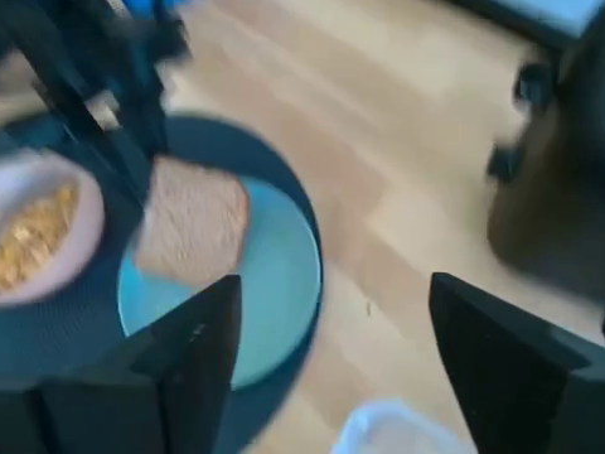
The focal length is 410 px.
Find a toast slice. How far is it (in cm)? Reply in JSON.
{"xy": [197, 206], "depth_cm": 35.7}
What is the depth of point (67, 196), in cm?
44.0
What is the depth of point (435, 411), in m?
0.306
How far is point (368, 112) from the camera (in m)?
0.410
